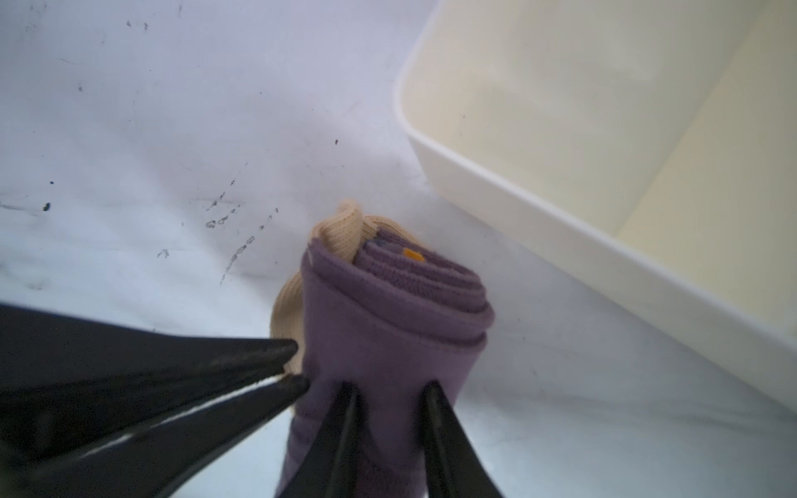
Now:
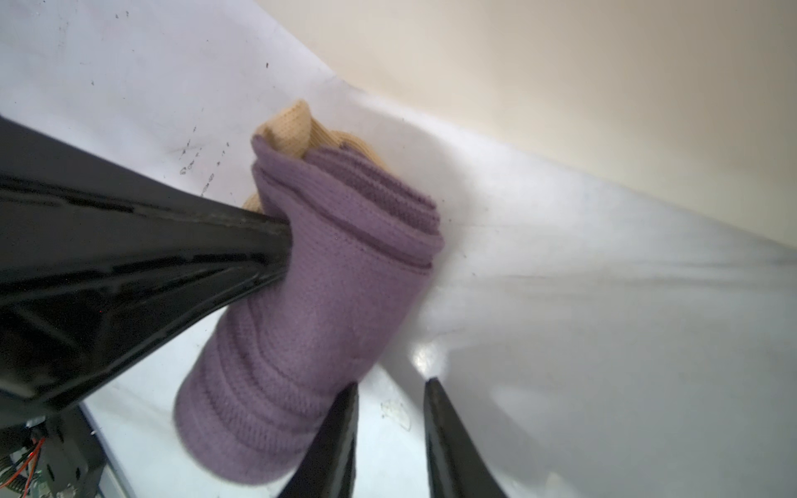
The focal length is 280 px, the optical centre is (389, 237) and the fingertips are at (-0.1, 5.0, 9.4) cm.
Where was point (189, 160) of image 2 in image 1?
[221, 214]
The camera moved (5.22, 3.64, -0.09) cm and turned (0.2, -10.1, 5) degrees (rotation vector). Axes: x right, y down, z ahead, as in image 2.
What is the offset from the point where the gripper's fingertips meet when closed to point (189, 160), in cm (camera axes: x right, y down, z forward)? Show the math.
In image 1: (221, 214)
Lens distortion: small
Without the rotation = (221, 214) rotated by (-0.2, 10.1, -5) degrees = (281, 228)
Disparity in x = 281 - 189 = 92 px
Pixels from centre = 281 - 389 = -108 px
Depth = (focal length * move right - pixels from centre * move ahead) / disparity = (280 * 5.22 - (-108) * (-0.09)) / 92 = (1461.6 - 9.72) / 92 = 1451.88 / 92 = 15.8 cm
Right of the camera ≈ -11.4 cm
Down from the camera ≈ -4.1 cm
From the fingertips = (right, down, depth) - fingertips = (-11.4, -4.1, 15.8) - (-0.1, 5.0, 9.4) = (-11.3, -9.1, 6.4) cm
If I closed now, would that point be between the fingertips? no
